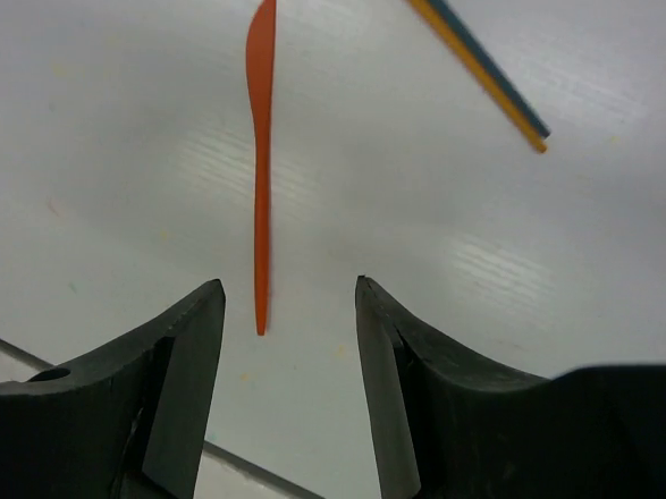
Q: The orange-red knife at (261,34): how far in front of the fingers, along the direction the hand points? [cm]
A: About 13.7 centimetres along the axis.
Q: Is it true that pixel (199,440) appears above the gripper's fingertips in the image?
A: No.
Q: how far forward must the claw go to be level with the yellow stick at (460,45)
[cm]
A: 11.6 centimetres from the fingertips.
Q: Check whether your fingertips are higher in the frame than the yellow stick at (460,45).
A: No.
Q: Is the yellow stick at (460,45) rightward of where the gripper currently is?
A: yes
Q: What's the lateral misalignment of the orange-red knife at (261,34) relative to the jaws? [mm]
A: 16 millimetres to the left, more or less.
